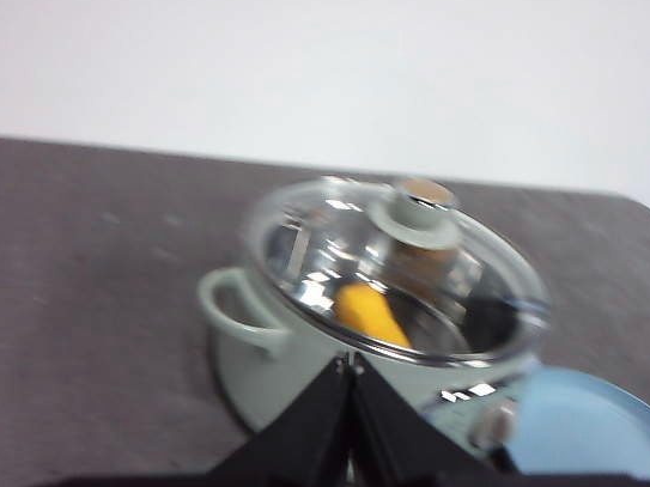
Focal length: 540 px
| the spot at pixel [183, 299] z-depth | 0.52 m |
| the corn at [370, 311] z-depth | 0.42 m |
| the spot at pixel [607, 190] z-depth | 1.10 m |
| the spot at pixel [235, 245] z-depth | 0.62 m |
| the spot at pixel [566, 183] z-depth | 1.08 m |
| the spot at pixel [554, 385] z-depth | 0.51 m |
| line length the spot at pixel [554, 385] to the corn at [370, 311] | 0.23 m |
